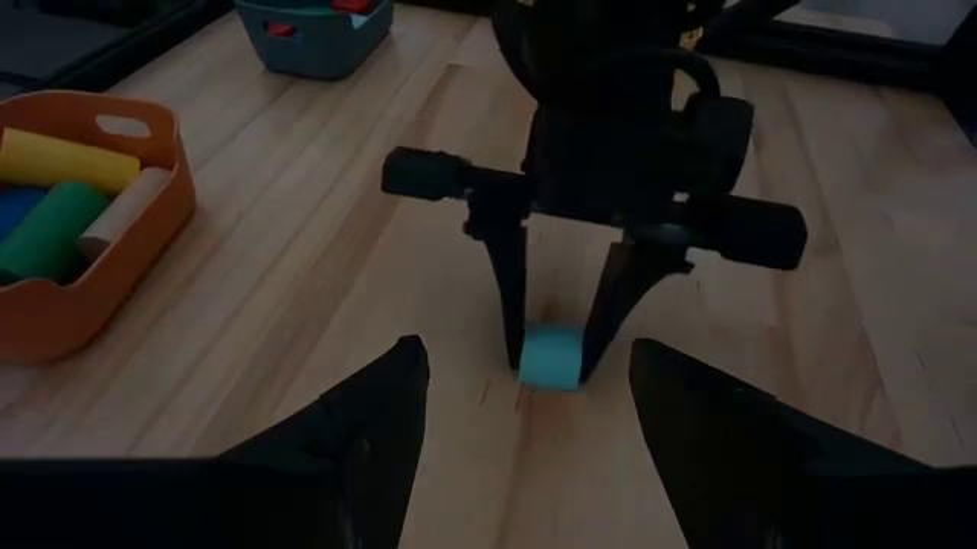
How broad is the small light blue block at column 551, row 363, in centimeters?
2.8 centimeters
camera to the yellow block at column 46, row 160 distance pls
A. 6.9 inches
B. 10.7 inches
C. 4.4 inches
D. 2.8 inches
B.
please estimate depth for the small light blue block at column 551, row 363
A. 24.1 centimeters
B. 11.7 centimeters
A.
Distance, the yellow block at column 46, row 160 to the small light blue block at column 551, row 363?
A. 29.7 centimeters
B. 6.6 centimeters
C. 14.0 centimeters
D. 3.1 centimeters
A.
